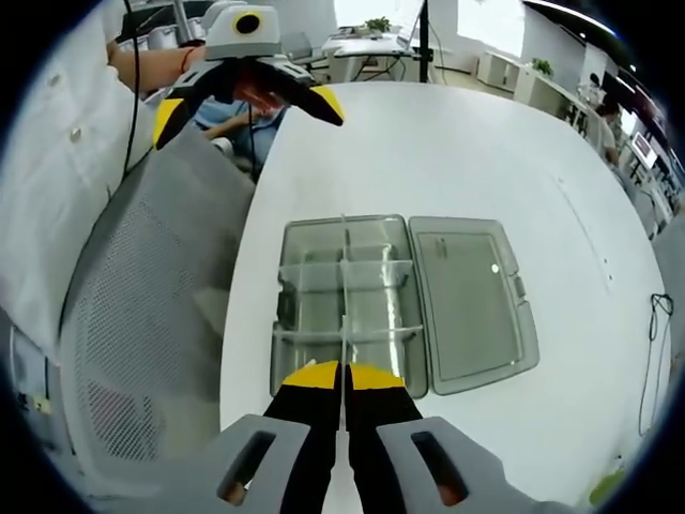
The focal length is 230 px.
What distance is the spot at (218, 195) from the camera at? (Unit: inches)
10.7 in.
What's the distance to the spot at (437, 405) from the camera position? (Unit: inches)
6.3 in.
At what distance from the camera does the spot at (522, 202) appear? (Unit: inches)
10.3 in.
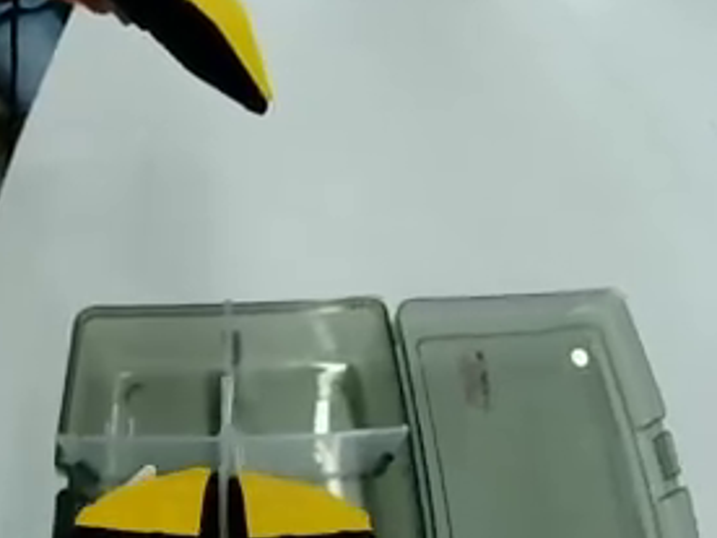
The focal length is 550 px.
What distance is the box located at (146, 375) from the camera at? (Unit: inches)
8.6 in.
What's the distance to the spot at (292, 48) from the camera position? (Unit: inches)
15.3 in.
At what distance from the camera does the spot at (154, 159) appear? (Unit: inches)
11.8 in.
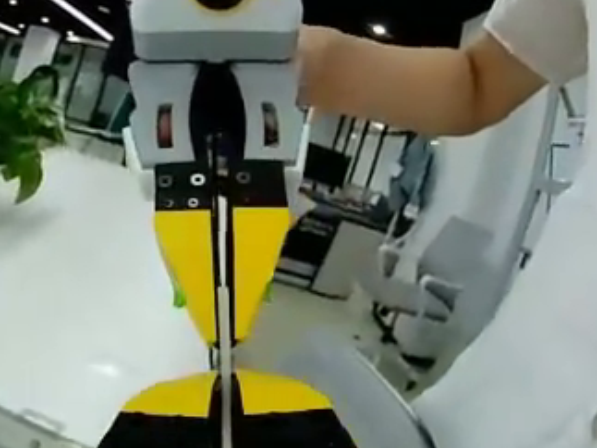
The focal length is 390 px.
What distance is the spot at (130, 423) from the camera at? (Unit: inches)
2.9 in.
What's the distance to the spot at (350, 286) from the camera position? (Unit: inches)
128.3 in.
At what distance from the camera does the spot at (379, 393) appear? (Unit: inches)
10.6 in.
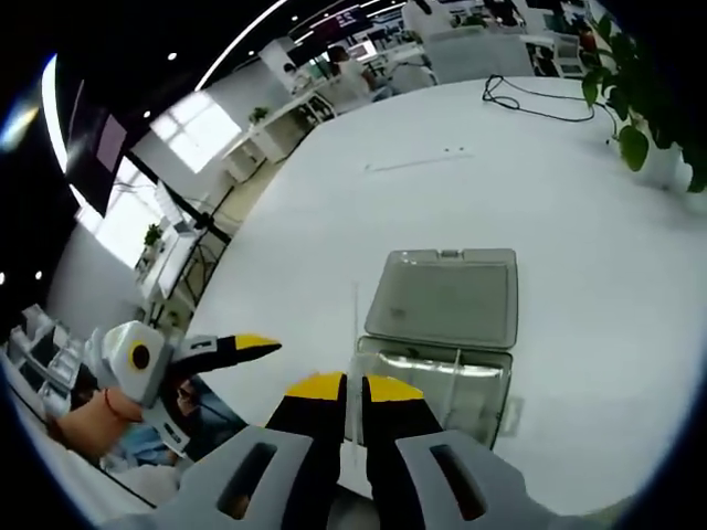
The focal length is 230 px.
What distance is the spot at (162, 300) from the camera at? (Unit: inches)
73.7 in.
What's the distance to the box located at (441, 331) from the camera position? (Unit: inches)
8.8 in.
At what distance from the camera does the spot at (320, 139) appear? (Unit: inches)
33.9 in.
